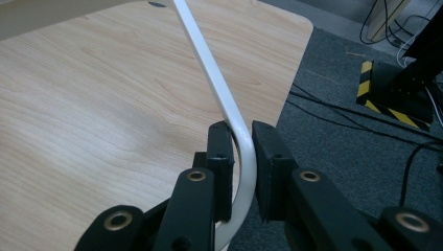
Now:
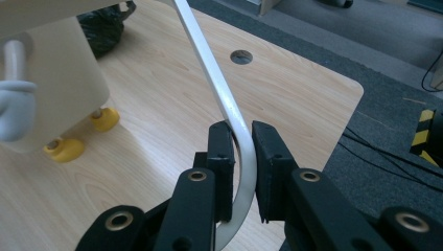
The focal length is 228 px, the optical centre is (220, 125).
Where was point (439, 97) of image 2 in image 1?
[375, 48]
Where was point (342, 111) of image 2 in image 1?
[291, 50]
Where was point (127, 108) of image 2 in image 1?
out of view
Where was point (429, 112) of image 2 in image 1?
[369, 63]
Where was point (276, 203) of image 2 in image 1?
on the gripper
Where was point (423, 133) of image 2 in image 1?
[365, 83]
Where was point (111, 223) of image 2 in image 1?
on the gripper
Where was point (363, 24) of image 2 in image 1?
out of view
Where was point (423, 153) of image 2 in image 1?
[367, 102]
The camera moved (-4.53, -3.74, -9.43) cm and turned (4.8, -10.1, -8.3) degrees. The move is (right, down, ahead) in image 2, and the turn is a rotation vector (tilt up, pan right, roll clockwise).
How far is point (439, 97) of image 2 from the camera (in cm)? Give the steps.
Match in image 1: (375, 48)
Lens distortion: small
Without the rotation = (375, 48) rotated by (-4.8, 10.1, 8.3) degrees = (448, 88)
Shift in x = 448 - 439 = 9 px, too small to triangulate
Estimated depth: about 123.9 cm
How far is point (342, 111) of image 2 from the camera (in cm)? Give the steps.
Match in image 1: (291, 50)
Lens distortion: small
Without the rotation = (291, 50) rotated by (-4.8, 10.1, 8.3) degrees = (345, 80)
Shift in y = 80 - 111 = -31 px
Pixels from centre = 80 - 125 = -45 px
Depth = (focal length * move down - pixels from centre * move ahead) / shift = (228 * (-3.74) - (-45) * (-9.43)) / (-31) = (-852.72 - 424.35) / (-31) = -1277.07 / (-31) = 41.2 cm
